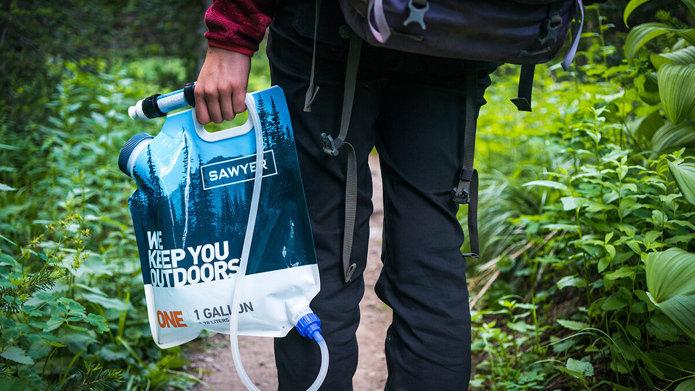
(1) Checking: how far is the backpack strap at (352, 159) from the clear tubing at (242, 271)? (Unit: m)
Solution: 0.251 m
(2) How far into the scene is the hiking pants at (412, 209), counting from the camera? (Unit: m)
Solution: 1.109 m
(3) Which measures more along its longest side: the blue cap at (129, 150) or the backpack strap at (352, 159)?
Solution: the backpack strap
